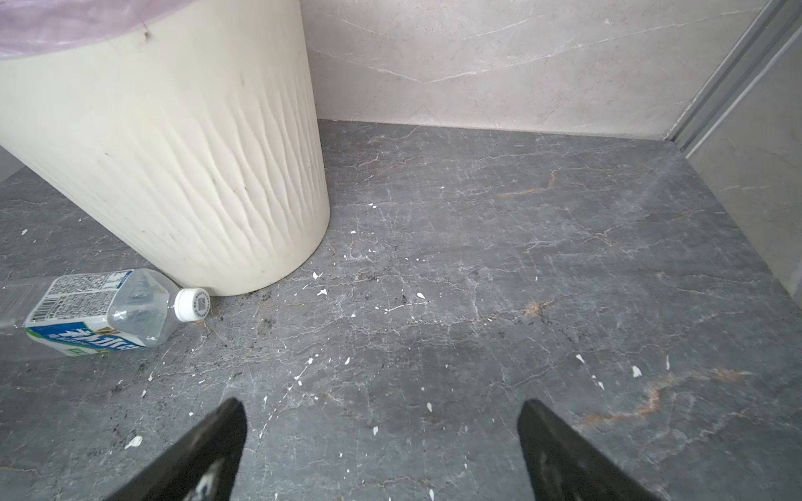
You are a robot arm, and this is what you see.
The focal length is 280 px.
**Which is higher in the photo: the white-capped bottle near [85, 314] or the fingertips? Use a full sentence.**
In the photo, the white-capped bottle near [85, 314] appears higher than the fingertips.

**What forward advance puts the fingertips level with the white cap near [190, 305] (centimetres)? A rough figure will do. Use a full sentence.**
The fingertips would come level with the white cap near [190, 305] after a forward move of 16 cm.

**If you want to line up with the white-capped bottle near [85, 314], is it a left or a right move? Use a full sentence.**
Measured against the claw, the white-capped bottle near [85, 314] lies left.

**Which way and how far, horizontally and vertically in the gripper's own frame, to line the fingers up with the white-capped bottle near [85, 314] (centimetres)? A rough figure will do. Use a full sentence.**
The sideways and vertical offset from the gripper's axis to the white-capped bottle near [85, 314] is 25 cm left and 7 cm down.

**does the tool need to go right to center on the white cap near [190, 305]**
Nope

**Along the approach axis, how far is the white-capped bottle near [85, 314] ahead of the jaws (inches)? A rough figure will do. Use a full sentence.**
Ignoring sideways offset, the white-capped bottle near [85, 314] is ahead of the fingertips along the tool axis by 5 in.

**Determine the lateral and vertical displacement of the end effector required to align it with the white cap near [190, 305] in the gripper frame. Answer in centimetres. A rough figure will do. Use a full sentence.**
In the tool frame, pointing the fingers straight at the white cap near [190, 305] calls for a shift of 18 cm left and 8 cm down.

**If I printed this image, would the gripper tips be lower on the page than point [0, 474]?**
Nope.

